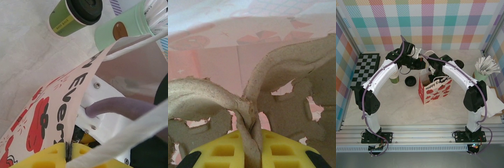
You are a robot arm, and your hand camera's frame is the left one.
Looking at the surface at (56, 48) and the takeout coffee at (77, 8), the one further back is the surface at (56, 48).
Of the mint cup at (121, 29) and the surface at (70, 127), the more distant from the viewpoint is the mint cup at (121, 29).
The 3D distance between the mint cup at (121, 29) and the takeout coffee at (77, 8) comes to 17 cm.
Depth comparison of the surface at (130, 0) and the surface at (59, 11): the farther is the surface at (130, 0).
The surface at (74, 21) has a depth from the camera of 34 cm.
